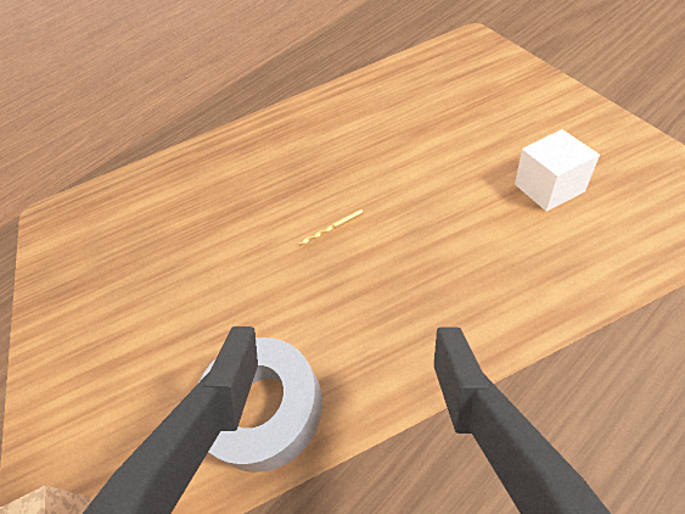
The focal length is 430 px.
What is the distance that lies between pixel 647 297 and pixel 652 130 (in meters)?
0.14

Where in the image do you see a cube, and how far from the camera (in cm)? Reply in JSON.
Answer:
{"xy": [555, 169], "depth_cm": 25.4}

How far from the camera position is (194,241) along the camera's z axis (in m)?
0.31

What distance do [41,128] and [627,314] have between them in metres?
2.22

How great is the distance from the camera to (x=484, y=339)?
9.04 inches

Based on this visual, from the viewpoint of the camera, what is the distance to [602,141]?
303 millimetres

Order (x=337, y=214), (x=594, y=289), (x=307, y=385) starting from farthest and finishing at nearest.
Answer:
(x=337, y=214) > (x=594, y=289) > (x=307, y=385)

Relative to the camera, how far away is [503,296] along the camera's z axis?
243mm

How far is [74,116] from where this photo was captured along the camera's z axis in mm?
1832

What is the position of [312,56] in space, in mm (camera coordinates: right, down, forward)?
(-31, -205, 443)

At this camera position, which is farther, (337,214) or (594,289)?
(337,214)

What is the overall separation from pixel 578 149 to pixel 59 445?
0.34 metres

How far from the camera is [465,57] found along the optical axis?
1.294 ft

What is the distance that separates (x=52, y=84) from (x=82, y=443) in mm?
2403

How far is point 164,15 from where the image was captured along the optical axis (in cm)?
233.4

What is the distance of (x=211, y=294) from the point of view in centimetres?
27.8

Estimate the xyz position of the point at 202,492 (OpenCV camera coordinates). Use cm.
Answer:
(-6.9, 11.5, 20.5)

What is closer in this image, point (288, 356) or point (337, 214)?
point (288, 356)
